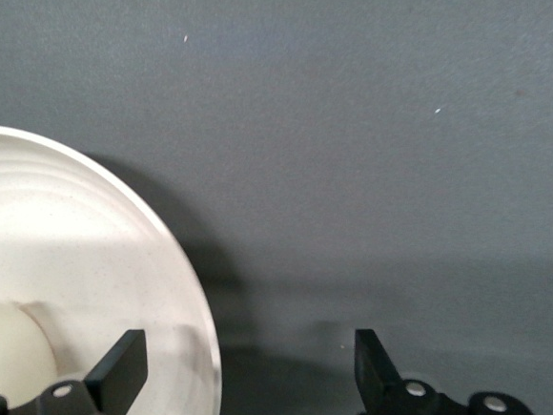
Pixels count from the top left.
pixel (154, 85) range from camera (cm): 16.5
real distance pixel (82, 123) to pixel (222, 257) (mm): 91
